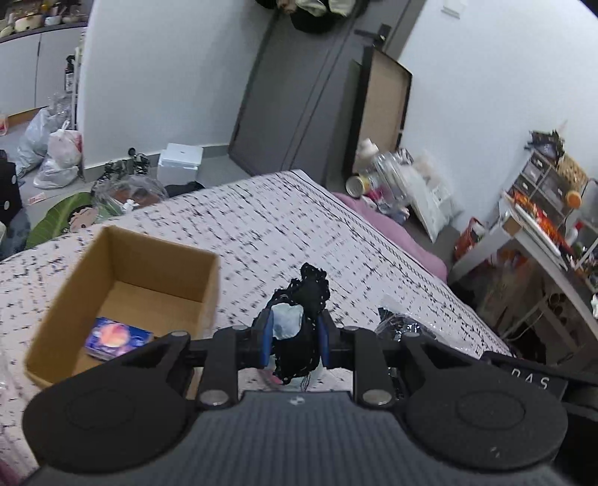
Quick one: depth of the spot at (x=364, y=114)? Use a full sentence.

Along the camera's viewing axis, the spot at (x=364, y=114) is 72.4 centimeters out.

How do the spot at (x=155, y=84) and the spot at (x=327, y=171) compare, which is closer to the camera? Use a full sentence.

Between the spot at (x=155, y=84) and the spot at (x=327, y=171), the one that comes first in depth is the spot at (x=327, y=171).

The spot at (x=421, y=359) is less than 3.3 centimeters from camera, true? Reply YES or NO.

NO

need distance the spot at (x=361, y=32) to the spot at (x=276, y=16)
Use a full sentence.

A straight line from the spot at (x=361, y=32) to the spot at (x=276, y=16) would be 56.7 centimeters long.

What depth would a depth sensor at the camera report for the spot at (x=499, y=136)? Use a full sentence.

In camera coordinates, the spot at (x=499, y=136) has a depth of 72.0 centimeters.

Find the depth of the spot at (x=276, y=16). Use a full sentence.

The spot at (x=276, y=16) sits 111.3 centimeters from the camera.

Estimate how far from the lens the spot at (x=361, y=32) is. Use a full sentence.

The distance from the camera to the spot at (x=361, y=32) is 88.2 centimeters.

